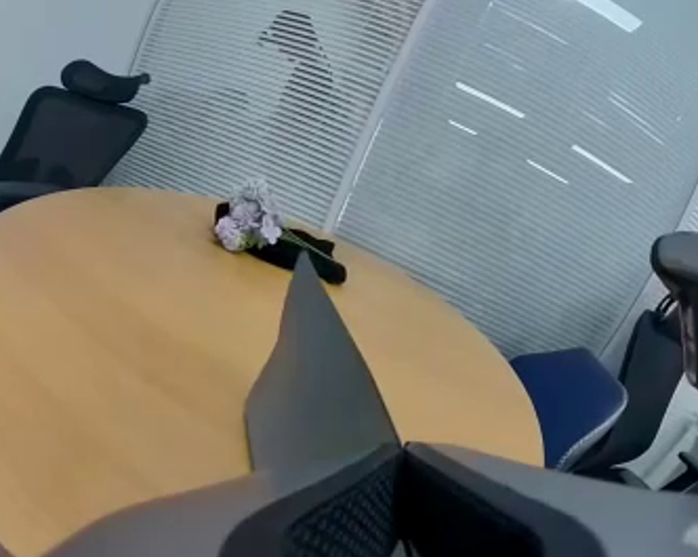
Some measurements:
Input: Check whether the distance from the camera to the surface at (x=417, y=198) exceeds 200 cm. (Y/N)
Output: N
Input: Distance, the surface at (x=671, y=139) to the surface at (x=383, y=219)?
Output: 106.4 cm
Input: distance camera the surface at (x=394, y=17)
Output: 84.9 cm
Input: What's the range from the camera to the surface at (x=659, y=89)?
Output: 66.8 cm
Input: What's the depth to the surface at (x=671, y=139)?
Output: 69.6 cm
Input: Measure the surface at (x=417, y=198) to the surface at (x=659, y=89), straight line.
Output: 95.2 cm
